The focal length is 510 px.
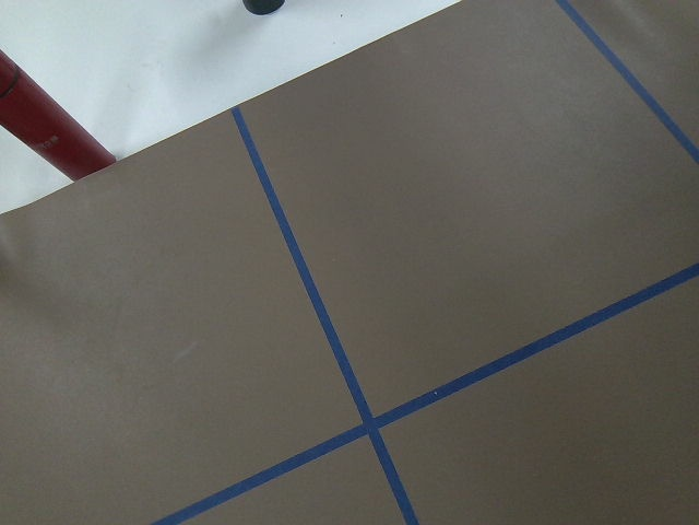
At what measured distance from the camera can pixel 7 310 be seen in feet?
1.81

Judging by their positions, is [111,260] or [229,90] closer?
[111,260]

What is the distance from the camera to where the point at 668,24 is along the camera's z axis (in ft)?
1.81

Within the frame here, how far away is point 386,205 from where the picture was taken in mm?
529

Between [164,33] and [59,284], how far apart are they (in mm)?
408

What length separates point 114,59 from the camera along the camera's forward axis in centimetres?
73.6

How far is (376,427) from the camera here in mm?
455

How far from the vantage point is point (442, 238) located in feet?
1.66

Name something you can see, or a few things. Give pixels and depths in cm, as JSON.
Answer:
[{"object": "red bottle", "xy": [45, 120], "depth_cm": 54.7}]

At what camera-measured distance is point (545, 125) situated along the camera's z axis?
0.53 meters

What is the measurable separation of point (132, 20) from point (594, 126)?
66.4 centimetres

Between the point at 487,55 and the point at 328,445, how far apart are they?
45.1cm

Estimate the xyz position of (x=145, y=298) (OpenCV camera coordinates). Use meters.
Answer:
(-0.214, 0.034, 0.533)

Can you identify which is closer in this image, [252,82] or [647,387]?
[647,387]

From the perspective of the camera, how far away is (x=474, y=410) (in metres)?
0.45

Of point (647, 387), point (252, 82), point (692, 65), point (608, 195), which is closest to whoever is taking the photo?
point (647, 387)

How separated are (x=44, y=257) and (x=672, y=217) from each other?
655mm

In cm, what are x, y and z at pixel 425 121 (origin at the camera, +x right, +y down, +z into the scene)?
(8.2, -15.7, 55.5)
